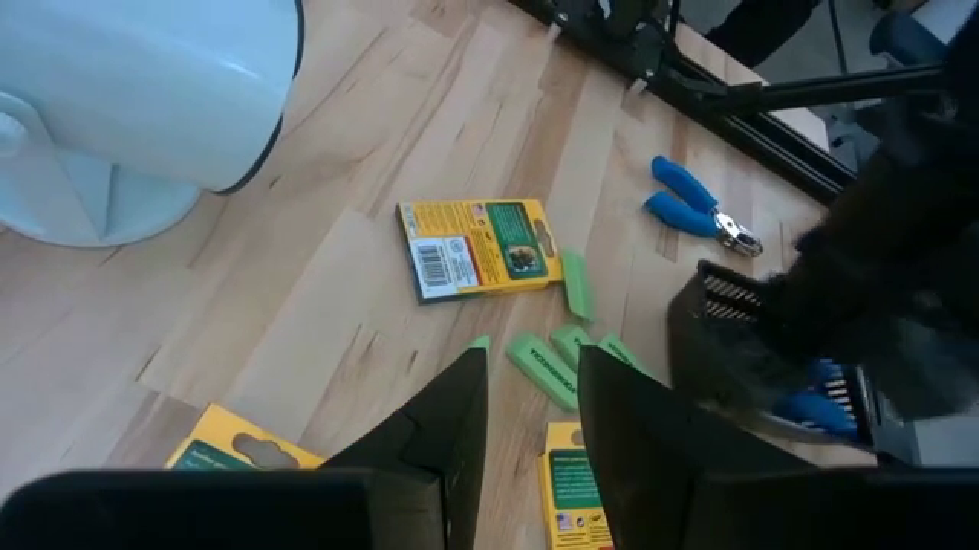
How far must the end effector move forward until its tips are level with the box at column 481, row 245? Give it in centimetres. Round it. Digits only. 24
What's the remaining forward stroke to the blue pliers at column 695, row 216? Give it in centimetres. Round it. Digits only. 35
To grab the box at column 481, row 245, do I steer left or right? left
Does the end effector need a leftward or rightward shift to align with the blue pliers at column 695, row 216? right
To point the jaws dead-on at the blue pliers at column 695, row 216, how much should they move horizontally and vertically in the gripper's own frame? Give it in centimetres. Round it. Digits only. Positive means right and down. (17, 4)
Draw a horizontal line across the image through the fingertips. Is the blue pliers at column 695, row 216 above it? yes
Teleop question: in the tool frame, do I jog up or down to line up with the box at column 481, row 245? down
